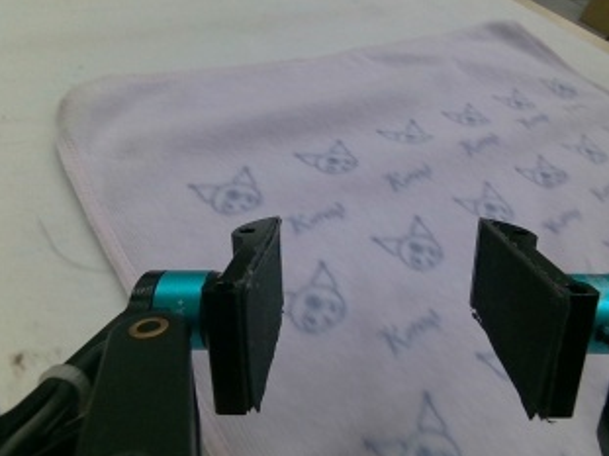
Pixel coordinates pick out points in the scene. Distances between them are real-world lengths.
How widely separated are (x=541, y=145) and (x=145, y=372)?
0.862 ft

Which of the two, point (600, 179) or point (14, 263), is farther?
point (600, 179)

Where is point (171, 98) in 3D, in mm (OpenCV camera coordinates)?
(-69, -67, 228)

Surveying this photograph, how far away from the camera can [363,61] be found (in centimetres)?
28.8

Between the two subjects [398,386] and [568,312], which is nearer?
[568,312]

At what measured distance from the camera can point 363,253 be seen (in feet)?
0.572

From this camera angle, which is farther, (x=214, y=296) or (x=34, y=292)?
(x=34, y=292)

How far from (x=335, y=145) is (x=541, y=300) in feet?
0.529

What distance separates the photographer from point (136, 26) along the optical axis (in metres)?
0.273

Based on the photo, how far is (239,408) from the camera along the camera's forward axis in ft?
0.244

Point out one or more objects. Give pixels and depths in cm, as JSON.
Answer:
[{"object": "towel", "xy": [431, 161], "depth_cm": 22.3}]

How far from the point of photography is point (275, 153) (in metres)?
0.209

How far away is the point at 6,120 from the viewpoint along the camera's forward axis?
198mm

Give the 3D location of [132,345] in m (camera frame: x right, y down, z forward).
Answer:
(-0.025, 0.017, 0.064)

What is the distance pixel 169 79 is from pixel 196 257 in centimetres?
12.5

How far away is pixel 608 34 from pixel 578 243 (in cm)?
289.4

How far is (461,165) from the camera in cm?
22.5

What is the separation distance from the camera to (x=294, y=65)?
271 mm
